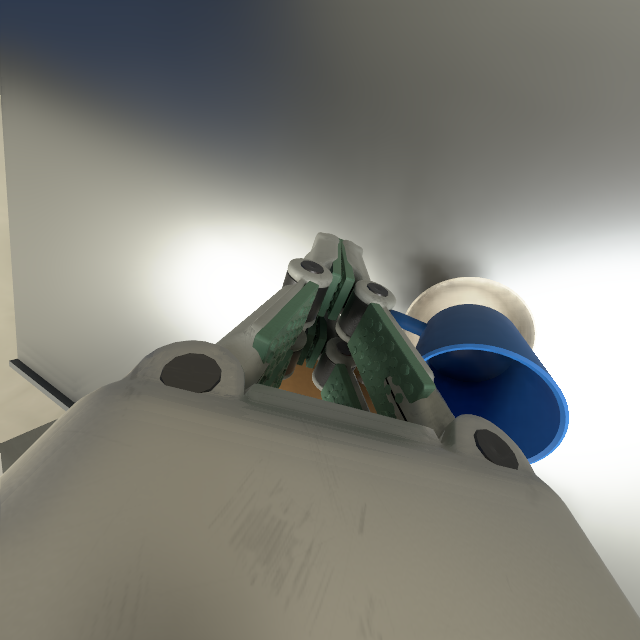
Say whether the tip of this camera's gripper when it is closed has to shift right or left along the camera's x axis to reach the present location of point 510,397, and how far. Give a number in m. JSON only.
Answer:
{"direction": "right", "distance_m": 0.119}

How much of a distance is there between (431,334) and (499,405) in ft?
0.221

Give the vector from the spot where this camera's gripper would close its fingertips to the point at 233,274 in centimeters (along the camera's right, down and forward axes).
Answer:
(-12.5, -5.1, 22.6)

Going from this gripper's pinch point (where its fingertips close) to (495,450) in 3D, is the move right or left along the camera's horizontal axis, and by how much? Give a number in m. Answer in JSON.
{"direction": "right", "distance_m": 0.031}

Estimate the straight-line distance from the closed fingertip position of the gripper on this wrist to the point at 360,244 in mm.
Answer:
179

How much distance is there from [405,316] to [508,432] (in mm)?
90

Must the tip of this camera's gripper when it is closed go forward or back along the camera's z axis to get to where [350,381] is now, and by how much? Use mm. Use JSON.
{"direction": "back", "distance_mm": 36}

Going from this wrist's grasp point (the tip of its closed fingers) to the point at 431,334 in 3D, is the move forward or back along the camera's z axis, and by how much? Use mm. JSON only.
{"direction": "forward", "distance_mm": 21}

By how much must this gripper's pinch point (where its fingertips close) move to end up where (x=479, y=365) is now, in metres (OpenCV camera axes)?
(0.119, 0.048, 0.060)

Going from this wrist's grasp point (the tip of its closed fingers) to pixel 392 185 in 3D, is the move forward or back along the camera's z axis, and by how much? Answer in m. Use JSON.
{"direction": "forward", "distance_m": 0.134}

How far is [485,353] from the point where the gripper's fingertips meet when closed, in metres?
0.139

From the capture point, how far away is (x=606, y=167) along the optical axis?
0.673ft

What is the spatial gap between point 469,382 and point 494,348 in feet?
0.333

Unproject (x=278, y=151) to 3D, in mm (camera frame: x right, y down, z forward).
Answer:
(-50, -202, 296)

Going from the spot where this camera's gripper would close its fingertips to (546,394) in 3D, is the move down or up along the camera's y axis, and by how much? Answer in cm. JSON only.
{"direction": "down", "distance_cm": 5.0}

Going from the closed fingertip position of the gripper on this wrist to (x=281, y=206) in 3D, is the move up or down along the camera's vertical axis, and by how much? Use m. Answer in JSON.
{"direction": "up", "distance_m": 0.128}

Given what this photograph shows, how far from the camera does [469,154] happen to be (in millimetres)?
234

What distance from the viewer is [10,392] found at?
1.807 meters

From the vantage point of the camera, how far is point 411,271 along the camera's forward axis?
27.2 cm

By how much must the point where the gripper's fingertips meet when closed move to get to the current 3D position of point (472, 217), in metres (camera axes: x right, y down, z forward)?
(0.148, -0.087, 0.115)
